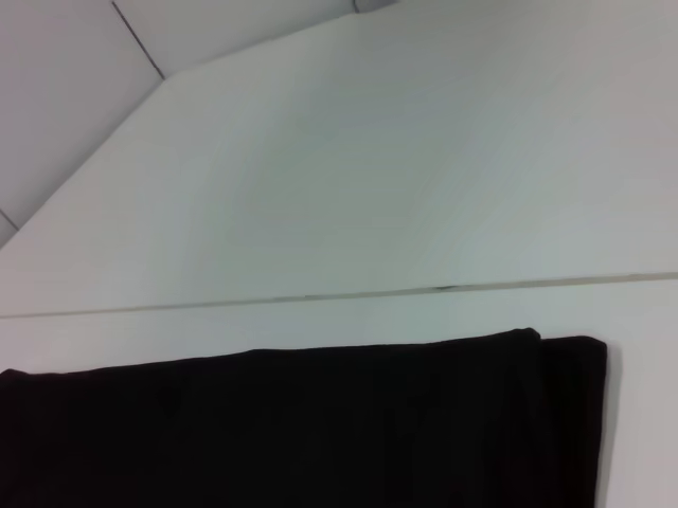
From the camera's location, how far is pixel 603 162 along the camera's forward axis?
461mm

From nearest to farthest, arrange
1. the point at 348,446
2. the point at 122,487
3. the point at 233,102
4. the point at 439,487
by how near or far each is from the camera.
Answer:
the point at 439,487 < the point at 348,446 < the point at 122,487 < the point at 233,102

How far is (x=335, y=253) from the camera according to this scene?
0.527m

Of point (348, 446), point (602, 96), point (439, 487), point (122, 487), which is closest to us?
point (439, 487)

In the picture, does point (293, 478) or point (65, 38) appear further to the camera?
point (65, 38)

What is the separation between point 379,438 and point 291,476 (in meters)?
0.057

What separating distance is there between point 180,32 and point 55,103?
240mm

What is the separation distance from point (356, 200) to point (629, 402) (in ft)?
1.020

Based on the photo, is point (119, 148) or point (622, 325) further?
point (119, 148)

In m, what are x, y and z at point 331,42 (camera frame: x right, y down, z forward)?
(-0.021, -0.307, 0.927)

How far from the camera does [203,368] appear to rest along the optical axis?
1.588 ft

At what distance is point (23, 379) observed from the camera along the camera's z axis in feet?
1.923

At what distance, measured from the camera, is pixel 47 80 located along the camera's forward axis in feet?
3.283

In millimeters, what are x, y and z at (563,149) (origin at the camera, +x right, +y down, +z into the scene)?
(166, -81, 493)

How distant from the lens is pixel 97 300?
2.154 feet

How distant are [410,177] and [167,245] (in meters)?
0.277

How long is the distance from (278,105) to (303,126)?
0.341 feet

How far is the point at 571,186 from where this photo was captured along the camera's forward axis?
0.457 meters

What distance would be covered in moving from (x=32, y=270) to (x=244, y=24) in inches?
20.52

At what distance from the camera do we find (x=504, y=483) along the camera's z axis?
0.307 m

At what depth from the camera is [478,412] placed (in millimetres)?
340

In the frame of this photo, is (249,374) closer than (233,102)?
Yes

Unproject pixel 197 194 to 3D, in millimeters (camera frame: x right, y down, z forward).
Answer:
(-170, -72, 740)
